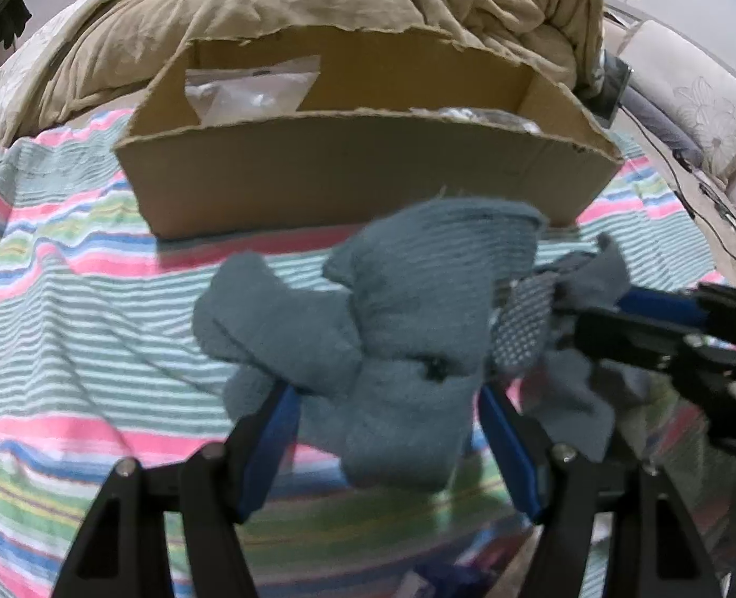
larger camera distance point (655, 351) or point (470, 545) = point (470, 545)
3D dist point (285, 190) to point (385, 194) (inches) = 1.8
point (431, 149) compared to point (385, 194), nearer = point (431, 149)
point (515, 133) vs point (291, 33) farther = point (291, 33)
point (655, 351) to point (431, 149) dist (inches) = 4.5
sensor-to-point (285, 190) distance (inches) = 5.1
